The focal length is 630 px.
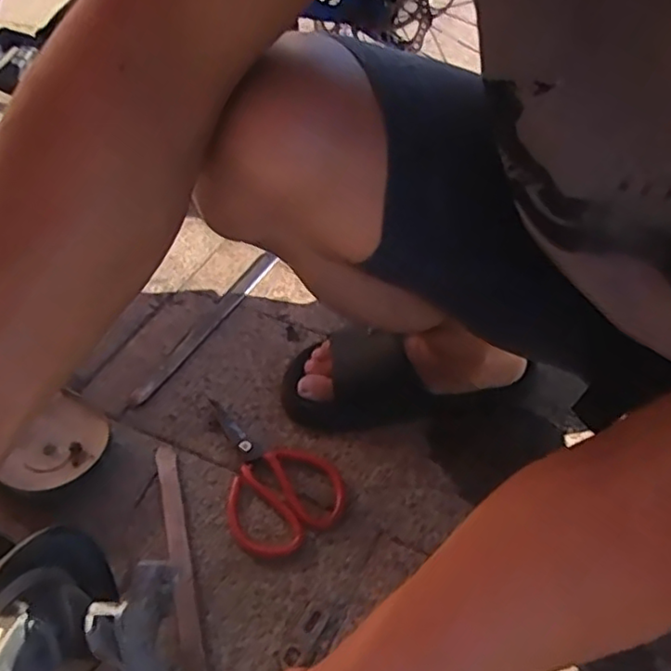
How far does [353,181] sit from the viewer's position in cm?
32.6

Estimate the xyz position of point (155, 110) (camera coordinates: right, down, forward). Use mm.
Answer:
(-78, -97, 271)

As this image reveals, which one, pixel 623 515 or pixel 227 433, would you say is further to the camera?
pixel 227 433

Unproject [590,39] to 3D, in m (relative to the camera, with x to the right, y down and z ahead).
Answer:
(0.091, -0.106, 0.232)

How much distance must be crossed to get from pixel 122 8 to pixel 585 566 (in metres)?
0.31

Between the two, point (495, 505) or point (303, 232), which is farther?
point (303, 232)

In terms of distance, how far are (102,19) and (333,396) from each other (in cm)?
42.5

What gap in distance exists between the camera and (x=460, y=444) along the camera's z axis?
0.66m

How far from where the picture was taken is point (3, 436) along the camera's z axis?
26.7cm

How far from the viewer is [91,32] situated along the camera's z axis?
0.873 ft

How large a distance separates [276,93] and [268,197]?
0.05m

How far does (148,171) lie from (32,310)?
0.08 metres

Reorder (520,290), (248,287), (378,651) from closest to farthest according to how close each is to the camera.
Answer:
(378,651), (520,290), (248,287)

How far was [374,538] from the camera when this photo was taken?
1.835 feet

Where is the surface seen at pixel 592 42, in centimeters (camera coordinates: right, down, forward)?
(9.2, -10.5, 23.3)

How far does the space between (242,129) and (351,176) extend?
0.06 metres

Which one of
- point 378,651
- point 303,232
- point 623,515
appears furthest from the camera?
point 303,232

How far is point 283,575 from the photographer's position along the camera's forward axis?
539 millimetres

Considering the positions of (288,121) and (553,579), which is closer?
(553,579)

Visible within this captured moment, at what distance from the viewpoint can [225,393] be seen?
0.68 m

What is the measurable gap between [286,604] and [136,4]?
1.470ft

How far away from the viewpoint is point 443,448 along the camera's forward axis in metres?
0.67

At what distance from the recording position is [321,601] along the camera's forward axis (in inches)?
20.60
